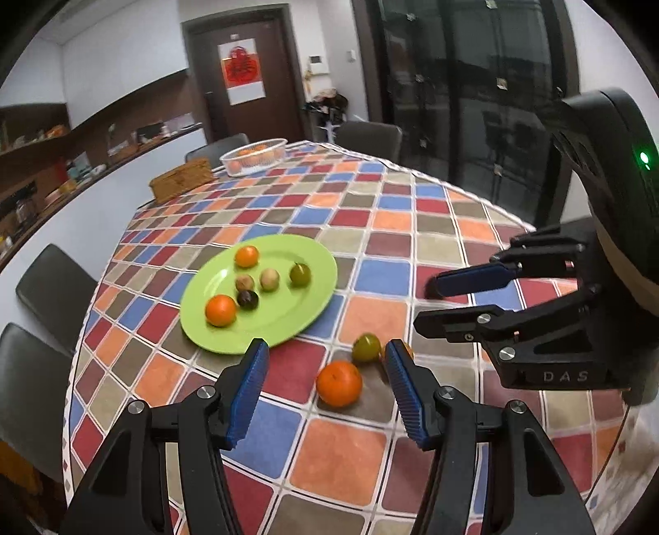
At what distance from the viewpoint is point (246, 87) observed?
5.702ft

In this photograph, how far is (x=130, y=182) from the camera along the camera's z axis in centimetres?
136.9

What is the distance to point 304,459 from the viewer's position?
172mm

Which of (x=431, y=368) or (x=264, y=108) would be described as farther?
(x=264, y=108)

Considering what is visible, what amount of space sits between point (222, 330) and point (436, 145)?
1.75 meters

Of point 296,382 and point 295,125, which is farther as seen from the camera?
point 295,125

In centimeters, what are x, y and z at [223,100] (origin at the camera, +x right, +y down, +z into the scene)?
(-93.1, -162.6, 172.3)

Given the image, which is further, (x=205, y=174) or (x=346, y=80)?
(x=346, y=80)

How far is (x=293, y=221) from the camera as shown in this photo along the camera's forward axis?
471 mm

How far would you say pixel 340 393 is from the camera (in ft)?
0.62

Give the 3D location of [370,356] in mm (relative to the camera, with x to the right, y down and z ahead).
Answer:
(39, 70, 222)

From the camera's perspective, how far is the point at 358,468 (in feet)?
0.53

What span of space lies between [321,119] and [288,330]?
2236mm

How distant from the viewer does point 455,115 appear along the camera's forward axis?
3.679 feet

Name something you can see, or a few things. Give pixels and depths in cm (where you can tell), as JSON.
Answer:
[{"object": "smaller orange", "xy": [408, 350]}, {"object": "large orange", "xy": [339, 382], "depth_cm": 19.1}]

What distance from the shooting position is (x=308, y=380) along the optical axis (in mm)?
230

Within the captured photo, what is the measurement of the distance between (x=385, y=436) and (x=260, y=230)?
401 millimetres

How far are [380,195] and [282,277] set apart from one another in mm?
299
